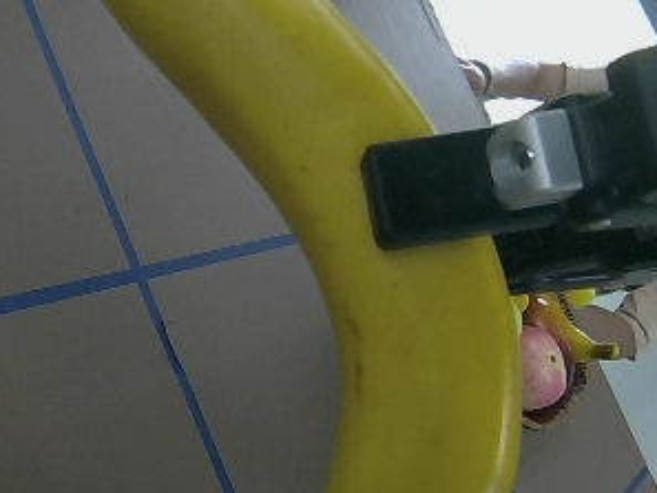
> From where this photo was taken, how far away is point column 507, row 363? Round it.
Approx. 27 centimeters
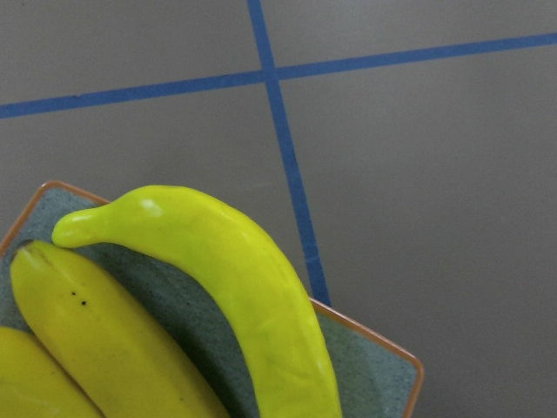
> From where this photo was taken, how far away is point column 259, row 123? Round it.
Approx. 30 centimeters
